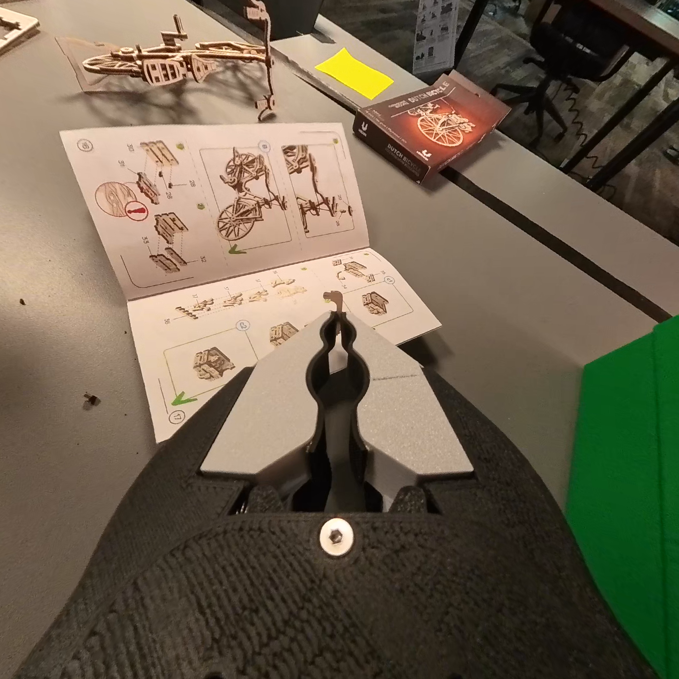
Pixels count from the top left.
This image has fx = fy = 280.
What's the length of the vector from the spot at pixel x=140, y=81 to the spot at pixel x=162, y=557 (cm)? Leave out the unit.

35.8

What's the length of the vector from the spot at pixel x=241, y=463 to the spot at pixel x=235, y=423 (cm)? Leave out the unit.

1.3

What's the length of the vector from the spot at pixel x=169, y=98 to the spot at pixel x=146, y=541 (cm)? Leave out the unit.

33.1

